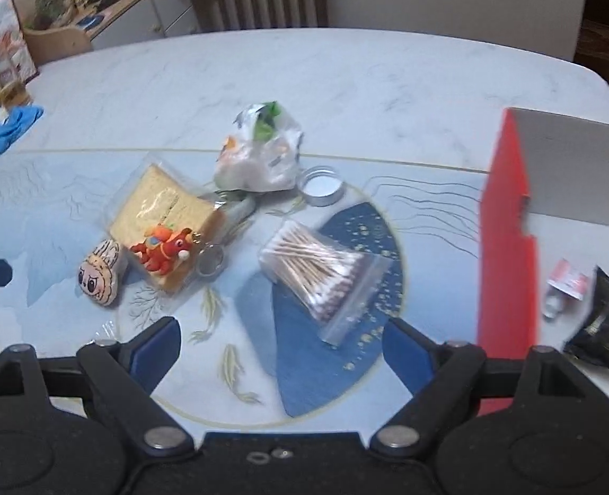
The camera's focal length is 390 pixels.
**Question:** Tell me how far it is between the black packet @ 605,320 and the white plastic bag @ 260,153.
**Answer:** 307 millimeters

**Question:** From the red-orange toy @ 165,249, how far is the red box @ 506,235?
**Answer:** 244 millimeters

**Question:** Estimate the distance between the camera and the metal lid @ 319,186.
**Answer:** 359 millimeters

